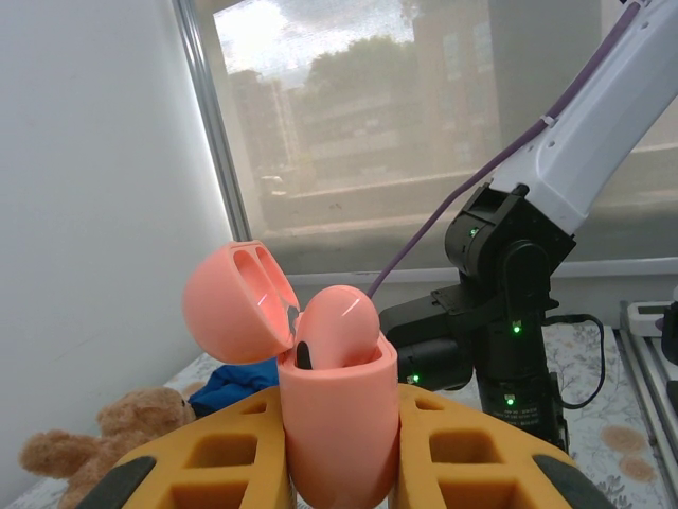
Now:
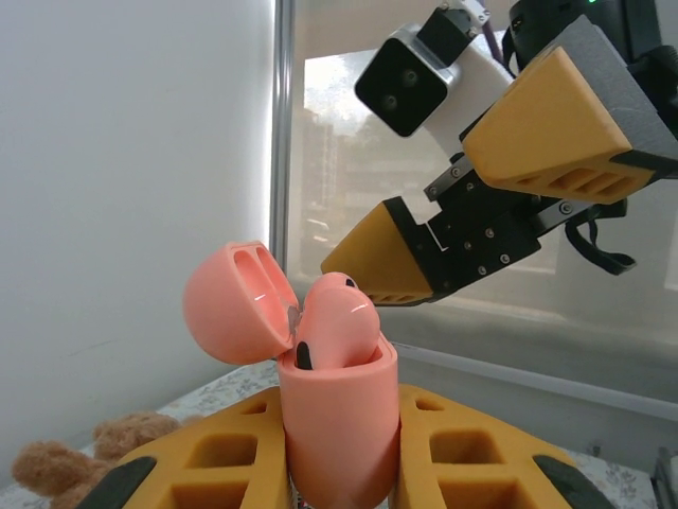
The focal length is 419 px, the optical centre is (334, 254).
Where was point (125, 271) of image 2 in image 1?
[87, 269]
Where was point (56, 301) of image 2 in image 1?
[26, 312]
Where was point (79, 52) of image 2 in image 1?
out of view
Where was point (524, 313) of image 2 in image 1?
hidden
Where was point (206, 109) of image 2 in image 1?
[121, 91]
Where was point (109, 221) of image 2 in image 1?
[55, 223]
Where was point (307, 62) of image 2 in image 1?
[217, 15]
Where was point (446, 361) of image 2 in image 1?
[419, 277]
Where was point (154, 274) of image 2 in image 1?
[117, 265]
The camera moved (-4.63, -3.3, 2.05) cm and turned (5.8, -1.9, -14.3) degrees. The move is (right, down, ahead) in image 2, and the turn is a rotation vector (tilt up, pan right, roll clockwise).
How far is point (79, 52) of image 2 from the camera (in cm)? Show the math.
Same point in image 1: out of view, so can't triangulate
Estimated depth ≈ 56.4 cm
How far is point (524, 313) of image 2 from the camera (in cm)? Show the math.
Same point in image 1: hidden, so can't triangulate
Estimated depth ≈ 75.9 cm
